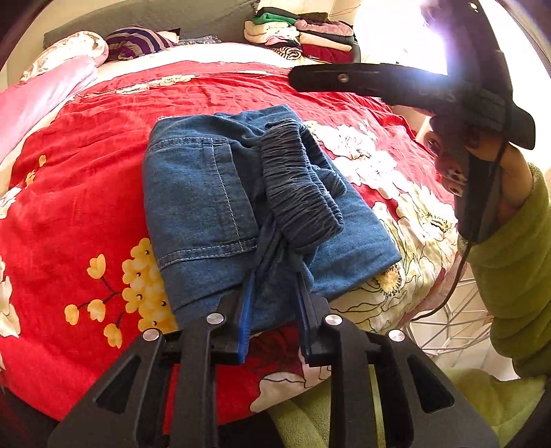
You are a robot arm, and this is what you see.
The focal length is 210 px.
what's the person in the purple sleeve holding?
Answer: the sleeve is green, and they're holding a black gripper-like device
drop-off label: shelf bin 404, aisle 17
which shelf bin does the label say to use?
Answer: shelf bin 404
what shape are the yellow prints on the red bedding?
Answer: flower shapes, some in clusters
Which is the closer of the two, point <237, 406> or point <368, 75>?
Answer: point <368, 75>
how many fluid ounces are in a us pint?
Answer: there are 16 us fluid ounces in a us pint.
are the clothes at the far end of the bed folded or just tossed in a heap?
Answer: they're folded and stacked in piles.
Tell me the distance between point <332, 116> and the folded denim pants located at <247, 207>.
Answer: ~29.5 cm
Find the difference in distance from the camera, point <332, 116> versus the folded denim pants located at <247, 207>.
Answer: ~19.8 cm
